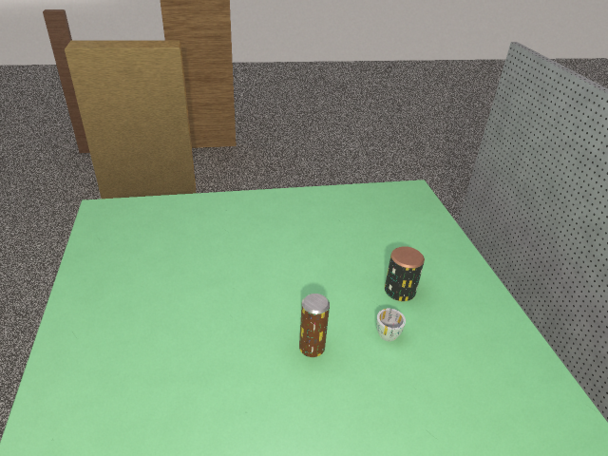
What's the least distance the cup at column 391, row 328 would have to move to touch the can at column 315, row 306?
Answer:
113 mm
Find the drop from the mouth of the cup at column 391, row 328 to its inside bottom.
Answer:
44 mm
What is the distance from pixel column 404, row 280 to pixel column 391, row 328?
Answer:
131 mm
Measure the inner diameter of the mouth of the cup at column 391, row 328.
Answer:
49 mm
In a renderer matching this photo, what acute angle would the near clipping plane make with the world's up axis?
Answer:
36°
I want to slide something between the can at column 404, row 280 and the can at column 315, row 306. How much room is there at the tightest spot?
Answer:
211 mm
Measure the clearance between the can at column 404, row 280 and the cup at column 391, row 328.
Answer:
74 mm
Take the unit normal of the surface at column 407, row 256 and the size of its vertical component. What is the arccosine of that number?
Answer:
0°
